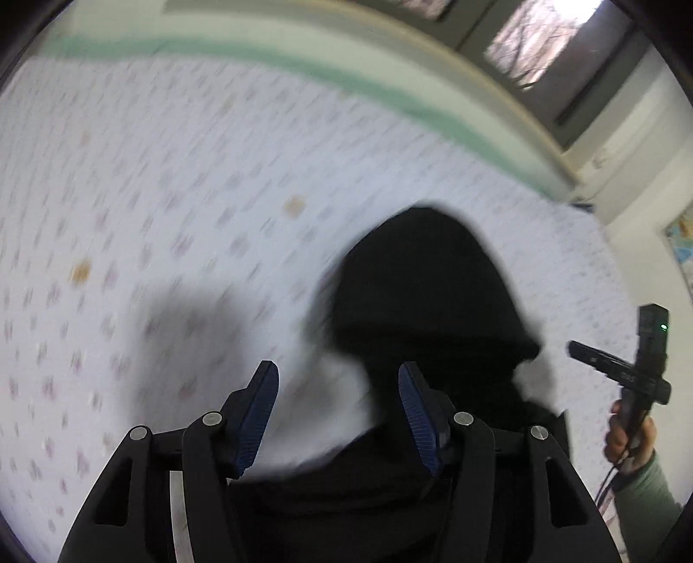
the white quilted bedspread @ (173, 173) depth from viewpoint:
195 millimeters
the spot at pixel (241, 334) depth (from camera):
173 millimeters
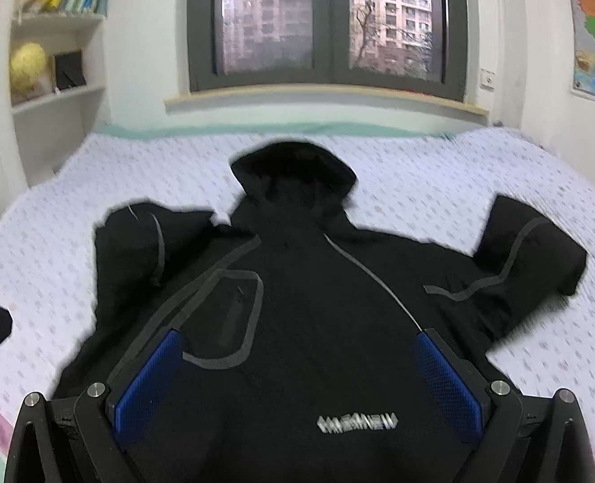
the black jacket @ (302, 311) depth from viewpoint:
332 millimeters
the spot at pixel (123, 330) depth (from camera):
277 millimeters
